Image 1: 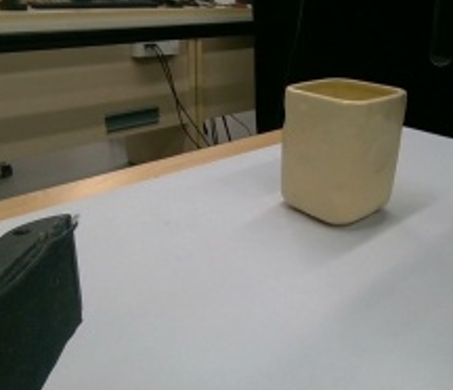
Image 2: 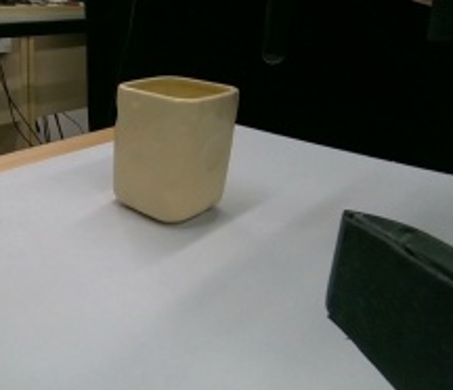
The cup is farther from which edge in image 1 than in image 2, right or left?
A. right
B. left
B

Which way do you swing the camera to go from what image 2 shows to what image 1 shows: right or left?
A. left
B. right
A

